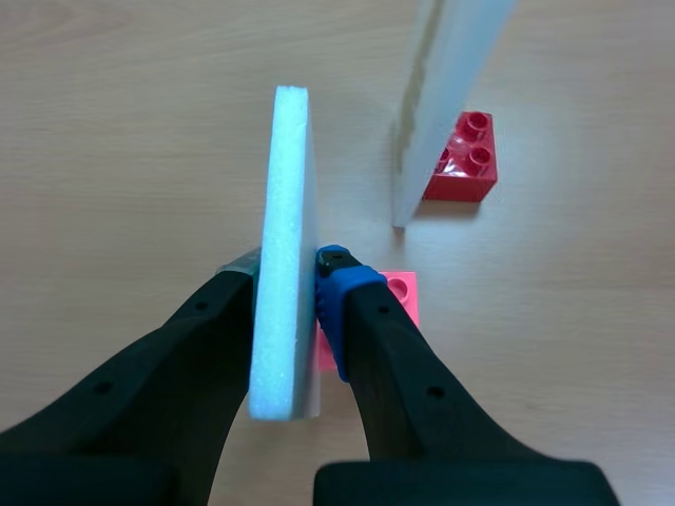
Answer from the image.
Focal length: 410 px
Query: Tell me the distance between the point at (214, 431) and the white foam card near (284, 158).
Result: roughly 61 mm
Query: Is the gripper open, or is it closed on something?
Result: The gripper is closed on a pale, flat piece held between its fingers.
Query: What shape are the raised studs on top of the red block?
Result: The studs are round, like short cylinders.
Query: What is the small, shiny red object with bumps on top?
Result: A toy building brick.
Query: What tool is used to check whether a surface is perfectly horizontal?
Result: A spirit level.
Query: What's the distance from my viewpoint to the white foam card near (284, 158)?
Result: roughly 88 mm
